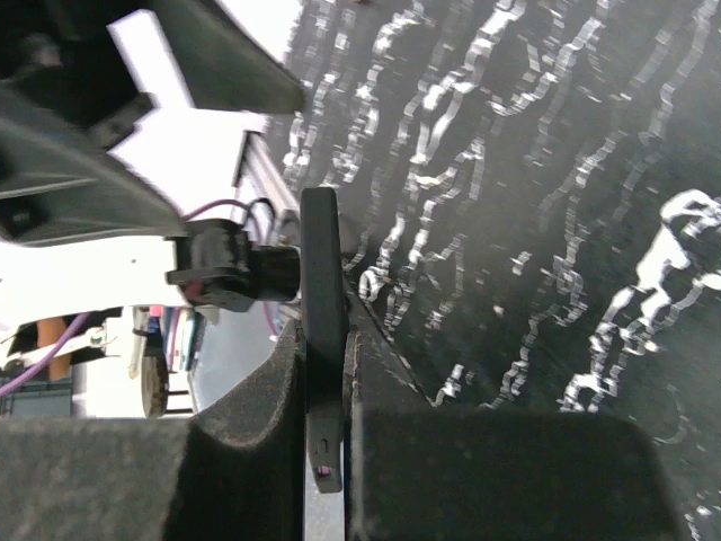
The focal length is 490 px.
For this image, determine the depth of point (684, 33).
About 228 mm.

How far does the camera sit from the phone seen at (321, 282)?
About 131 mm.

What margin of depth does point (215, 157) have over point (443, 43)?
About 387 mm.

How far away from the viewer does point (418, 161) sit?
About 396 mm.

